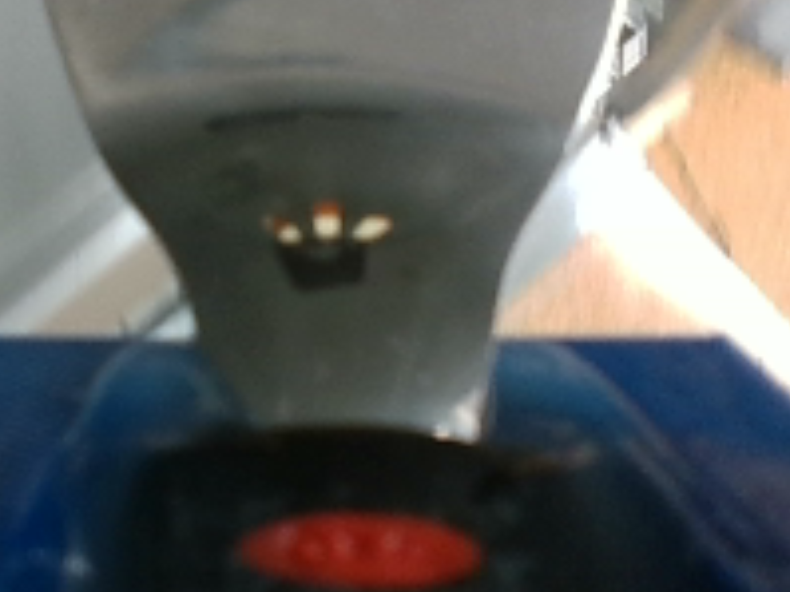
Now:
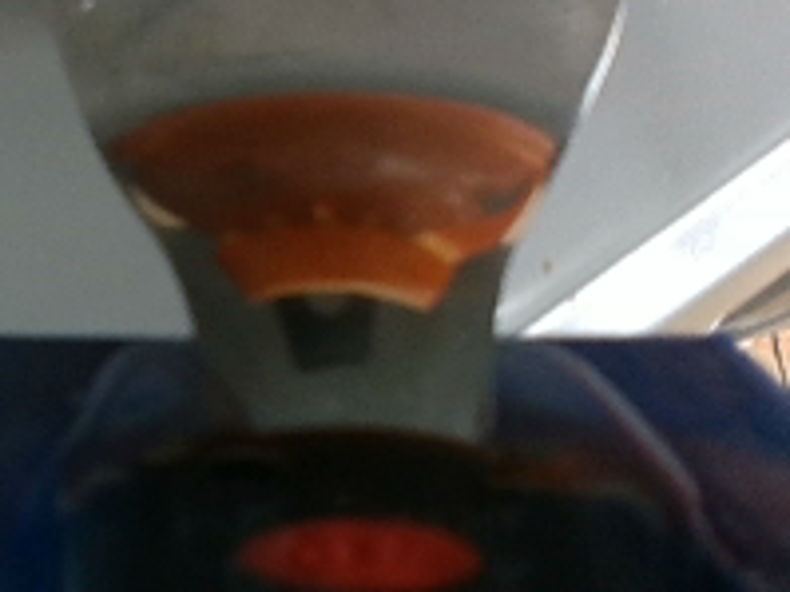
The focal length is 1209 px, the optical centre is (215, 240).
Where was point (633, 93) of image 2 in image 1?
out of view
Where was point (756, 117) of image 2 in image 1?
out of view
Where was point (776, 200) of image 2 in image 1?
out of view
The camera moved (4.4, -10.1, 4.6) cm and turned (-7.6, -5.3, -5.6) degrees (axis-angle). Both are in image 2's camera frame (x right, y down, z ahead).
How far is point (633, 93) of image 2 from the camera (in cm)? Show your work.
Same point in image 1: out of view, so can't triangulate
Estimated depth: about 14.8 cm
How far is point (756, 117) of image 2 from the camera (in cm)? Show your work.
Same point in image 1: out of view, so can't triangulate
Estimated depth: about 14.7 cm
